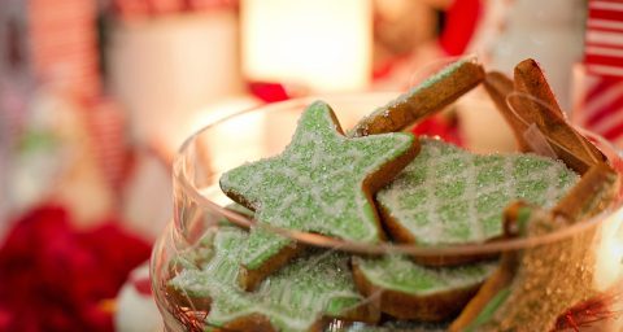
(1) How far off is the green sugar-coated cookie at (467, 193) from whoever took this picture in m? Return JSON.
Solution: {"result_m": 0.447}
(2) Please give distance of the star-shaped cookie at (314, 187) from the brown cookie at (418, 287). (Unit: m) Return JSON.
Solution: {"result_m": 0.051}
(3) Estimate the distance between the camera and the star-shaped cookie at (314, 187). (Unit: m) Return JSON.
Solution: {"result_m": 0.449}
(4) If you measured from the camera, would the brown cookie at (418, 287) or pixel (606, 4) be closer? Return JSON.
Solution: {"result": "brown cookie at (418, 287)"}
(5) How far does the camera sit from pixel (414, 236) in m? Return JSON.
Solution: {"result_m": 0.432}
